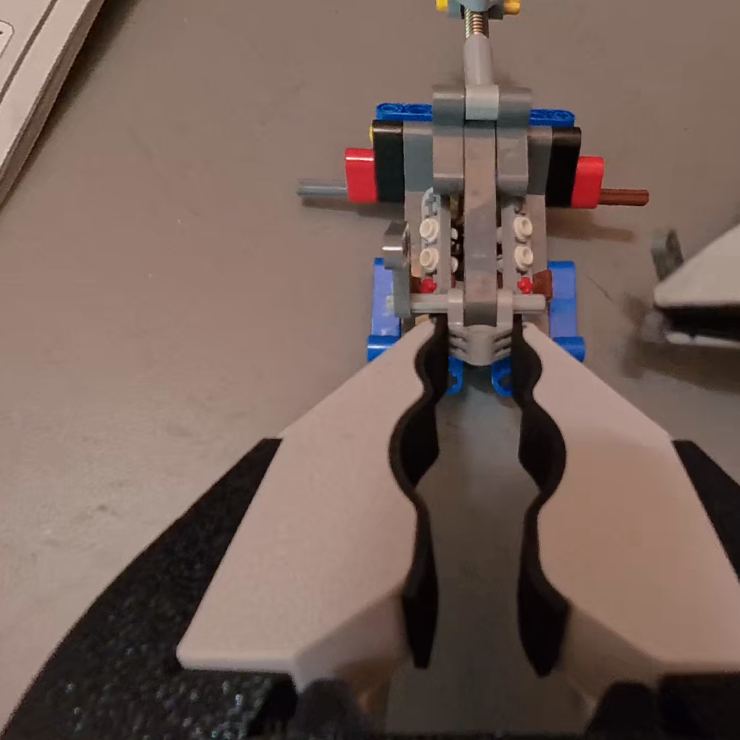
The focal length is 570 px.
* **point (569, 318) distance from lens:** 15.5 centimeters.
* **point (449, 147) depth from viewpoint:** 14.3 centimeters.
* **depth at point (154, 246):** 17.4 centimeters.
